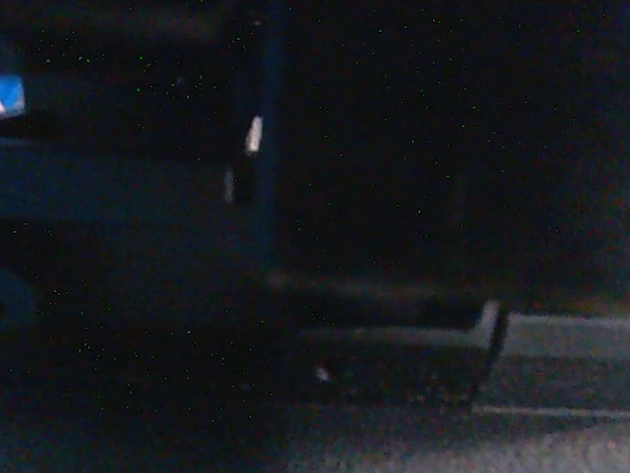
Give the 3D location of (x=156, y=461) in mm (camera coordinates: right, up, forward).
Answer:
(-12, -17, 36)

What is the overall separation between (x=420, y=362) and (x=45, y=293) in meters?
0.029

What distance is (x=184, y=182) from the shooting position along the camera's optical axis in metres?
0.034

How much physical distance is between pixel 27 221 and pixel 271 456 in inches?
0.96

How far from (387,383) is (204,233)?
0.018m

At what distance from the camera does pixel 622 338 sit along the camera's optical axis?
3.9 cm

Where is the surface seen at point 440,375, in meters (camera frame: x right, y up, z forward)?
(0.010, -0.011, 0.040)

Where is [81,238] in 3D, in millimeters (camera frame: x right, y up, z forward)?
(-16, 0, 35)

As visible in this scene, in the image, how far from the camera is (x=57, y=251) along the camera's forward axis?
0.036 m

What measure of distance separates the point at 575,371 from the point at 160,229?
0.033 m

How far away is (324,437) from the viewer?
0.039m

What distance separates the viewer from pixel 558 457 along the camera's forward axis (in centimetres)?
4.0

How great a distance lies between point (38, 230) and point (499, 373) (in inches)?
1.41

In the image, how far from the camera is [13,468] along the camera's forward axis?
35 mm

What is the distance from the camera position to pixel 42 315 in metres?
0.037

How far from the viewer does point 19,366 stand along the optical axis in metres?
0.039

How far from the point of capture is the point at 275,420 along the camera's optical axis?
0.128 ft
